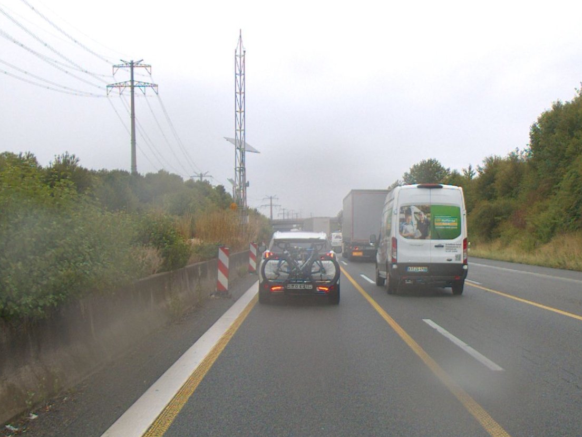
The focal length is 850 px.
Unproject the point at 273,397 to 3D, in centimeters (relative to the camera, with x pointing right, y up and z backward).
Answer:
(-16, -161, -800)

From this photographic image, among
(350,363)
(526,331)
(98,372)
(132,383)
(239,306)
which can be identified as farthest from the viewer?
(239,306)

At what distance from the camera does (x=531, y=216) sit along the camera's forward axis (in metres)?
68.5

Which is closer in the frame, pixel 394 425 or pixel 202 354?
pixel 394 425

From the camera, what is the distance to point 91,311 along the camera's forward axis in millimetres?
9870

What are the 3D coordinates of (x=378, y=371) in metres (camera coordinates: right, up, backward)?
(0.99, -1.64, -9.57)

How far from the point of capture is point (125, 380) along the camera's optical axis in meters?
8.99

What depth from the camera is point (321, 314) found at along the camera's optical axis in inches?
649

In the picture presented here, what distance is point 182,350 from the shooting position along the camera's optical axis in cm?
1124

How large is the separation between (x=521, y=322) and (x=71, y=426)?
1019 cm

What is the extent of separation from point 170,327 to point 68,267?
18.0 ft

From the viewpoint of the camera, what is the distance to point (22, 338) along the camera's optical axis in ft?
24.7

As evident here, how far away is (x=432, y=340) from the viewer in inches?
491

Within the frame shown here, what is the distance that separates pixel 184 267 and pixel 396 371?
8.77 metres

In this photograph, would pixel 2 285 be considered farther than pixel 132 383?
No

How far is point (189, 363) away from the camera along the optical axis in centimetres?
1006

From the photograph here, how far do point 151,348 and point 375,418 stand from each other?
4.98 m

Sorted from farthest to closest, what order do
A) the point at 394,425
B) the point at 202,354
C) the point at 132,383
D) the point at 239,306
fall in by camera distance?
the point at 239,306 > the point at 202,354 > the point at 132,383 > the point at 394,425

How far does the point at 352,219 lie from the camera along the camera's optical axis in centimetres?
4742

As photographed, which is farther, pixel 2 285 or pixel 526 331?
pixel 526 331

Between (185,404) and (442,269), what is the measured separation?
14.2m

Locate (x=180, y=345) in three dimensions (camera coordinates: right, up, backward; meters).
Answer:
(-1.50, -1.65, -11.63)

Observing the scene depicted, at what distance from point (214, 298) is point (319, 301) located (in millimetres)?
3753
